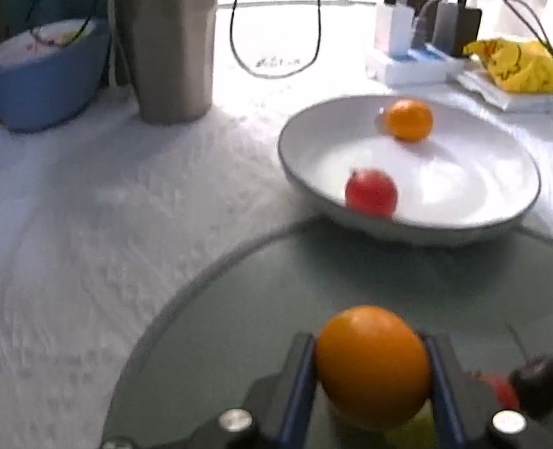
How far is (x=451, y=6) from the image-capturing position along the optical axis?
0.38 m

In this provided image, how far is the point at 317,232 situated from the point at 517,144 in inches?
6.57

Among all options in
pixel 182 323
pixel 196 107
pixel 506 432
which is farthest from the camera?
pixel 196 107

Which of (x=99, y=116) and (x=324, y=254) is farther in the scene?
(x=99, y=116)

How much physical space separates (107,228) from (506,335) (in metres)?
0.24

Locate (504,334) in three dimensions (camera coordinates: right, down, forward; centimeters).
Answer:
(11.3, 5.6, 17.2)

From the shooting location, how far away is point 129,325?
7.53 inches

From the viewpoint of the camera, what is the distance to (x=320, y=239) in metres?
0.23

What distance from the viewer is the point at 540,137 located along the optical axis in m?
0.33

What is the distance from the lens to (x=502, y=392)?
12.6 cm

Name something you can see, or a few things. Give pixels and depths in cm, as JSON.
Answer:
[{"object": "large orange fruit", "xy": [373, 368], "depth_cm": 9.8}, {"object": "dark cherry-like fruit", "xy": [538, 385], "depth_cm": 12.9}, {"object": "grey-green round mat", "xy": [214, 348], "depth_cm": 17.9}]

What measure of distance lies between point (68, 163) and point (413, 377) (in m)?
0.31

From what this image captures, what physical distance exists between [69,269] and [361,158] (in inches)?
8.42

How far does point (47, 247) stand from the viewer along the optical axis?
0.23m

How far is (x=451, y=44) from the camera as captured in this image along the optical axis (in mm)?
404

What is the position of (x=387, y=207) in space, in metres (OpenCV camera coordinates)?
(0.061, -0.010, 0.217)

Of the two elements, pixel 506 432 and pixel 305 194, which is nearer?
pixel 506 432

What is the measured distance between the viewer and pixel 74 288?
0.683ft
